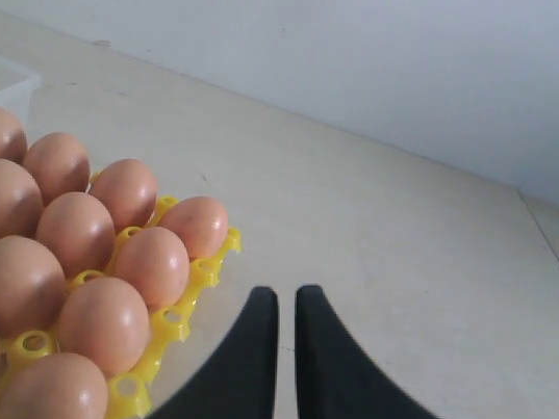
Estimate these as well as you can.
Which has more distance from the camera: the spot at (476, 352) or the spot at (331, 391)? spot at (476, 352)
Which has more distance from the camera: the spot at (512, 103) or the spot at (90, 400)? spot at (512, 103)
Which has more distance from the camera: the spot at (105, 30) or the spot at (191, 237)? spot at (105, 30)
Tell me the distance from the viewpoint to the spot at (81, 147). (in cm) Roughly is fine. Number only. 36
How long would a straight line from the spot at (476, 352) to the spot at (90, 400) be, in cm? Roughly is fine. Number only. 31
